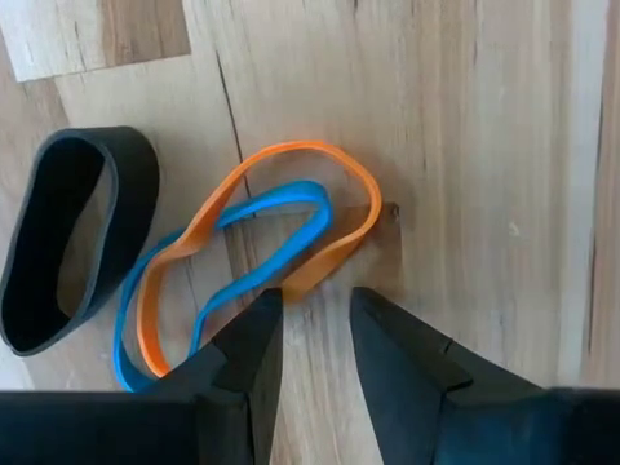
Question: How far is point (x=189, y=103) from me, looking through this camera?
Options: 97 mm | 145 mm
Answer: 97 mm

Question: How far is point (x=589, y=74) from me, looking through this camera?
Options: 59 mm | 37 mm | 93 mm
Answer: 93 mm

Question: How far is point (x=408, y=248) from me, looking through this camera?
Options: 105 mm | 48 mm | 10 mm | 22 mm
Answer: 105 mm

Question: How far is point (x=557, y=105) from me, looking through this camera?
Options: 95 mm | 431 mm | 202 mm | 45 mm
Answer: 95 mm

Question: How far is point (x=142, y=155) from me, looking through this camera?
Options: 35 mm | 94 mm | 58 mm | 154 mm
Answer: 94 mm

Question: How far is point (x=514, y=344) from me, looking through this camera?
Options: 52 mm | 239 mm | 112 mm
Answer: 112 mm

Question: Quick one: depth of point (x=184, y=220)?
Options: 12 mm | 51 mm | 25 mm | 105 mm
Answer: 105 mm

